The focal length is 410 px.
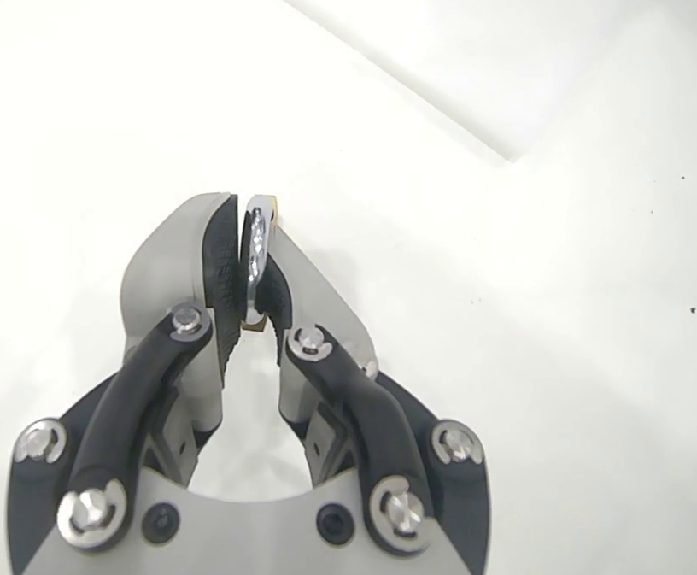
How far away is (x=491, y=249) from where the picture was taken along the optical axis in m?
0.175

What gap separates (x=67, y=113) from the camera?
135 mm

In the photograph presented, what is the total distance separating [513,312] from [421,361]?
0.135 ft

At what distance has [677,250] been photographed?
191 mm

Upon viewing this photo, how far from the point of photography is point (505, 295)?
0.177 metres

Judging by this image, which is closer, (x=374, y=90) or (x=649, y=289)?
(x=374, y=90)

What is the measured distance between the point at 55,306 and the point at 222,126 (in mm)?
96

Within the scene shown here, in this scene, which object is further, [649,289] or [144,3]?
[649,289]

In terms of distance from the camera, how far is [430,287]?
171 mm

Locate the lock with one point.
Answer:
(257,257)

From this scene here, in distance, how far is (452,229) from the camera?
17.2 cm

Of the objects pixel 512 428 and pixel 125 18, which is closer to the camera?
pixel 125 18

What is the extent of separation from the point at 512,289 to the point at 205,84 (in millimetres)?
146

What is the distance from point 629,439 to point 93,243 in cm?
22.6

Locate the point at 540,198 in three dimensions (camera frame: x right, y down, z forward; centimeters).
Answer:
(7.5, -3.6, 17.8)

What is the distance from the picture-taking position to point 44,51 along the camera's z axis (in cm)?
13.1

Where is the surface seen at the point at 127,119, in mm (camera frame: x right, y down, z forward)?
(-85, -66, 141)

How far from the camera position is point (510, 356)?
177 millimetres
